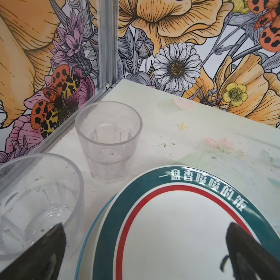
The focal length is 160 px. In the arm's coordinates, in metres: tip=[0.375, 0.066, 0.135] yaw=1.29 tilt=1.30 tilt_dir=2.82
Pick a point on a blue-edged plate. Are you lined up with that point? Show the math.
Blue-edged plate: pixel (87, 252)
Spot straight below the gripper: (131, 272)
Offset right in the picture ~ -0.043 m
Offset up in the picture ~ 0.013 m
Picture right, in the arm's axes = (cos(yaw), sin(yaw)) = (cos(1.29), sin(1.29)) = (0.277, 0.961)
Picture up, in the arm's axes = (-sin(yaw), cos(yaw)) = (-0.961, 0.277)
Move = offset right * picture right + offset up * picture up = -0.043 * (0.277, 0.961) + 0.013 * (-0.961, 0.277) = (-0.024, -0.038) m
New position = tip + move = (0.375, 0.066) + (-0.024, -0.038) = (0.351, 0.028) m
Distance to move = sqrt((-0.024)**2 + (-0.038)**2) = 0.045 m
Lined up (within 0.02 m)? 0.045 >= 0.02, so no
